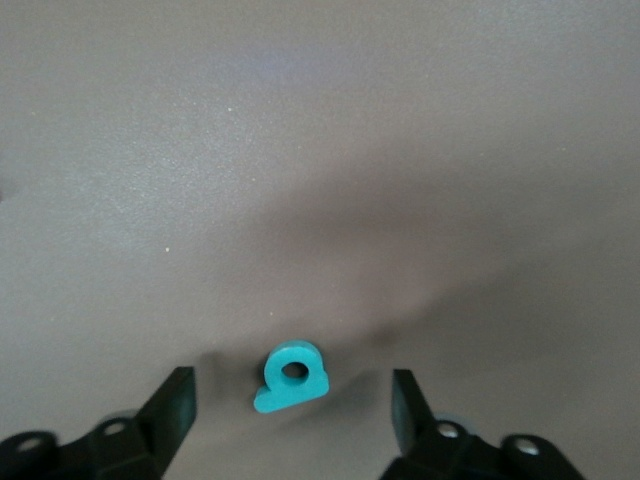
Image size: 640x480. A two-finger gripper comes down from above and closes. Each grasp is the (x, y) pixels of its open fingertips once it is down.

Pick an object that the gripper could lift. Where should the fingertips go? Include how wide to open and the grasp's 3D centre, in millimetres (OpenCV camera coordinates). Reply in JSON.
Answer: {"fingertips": [[236, 361], [352, 381]], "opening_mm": 49, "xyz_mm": [-12, 55, 162]}

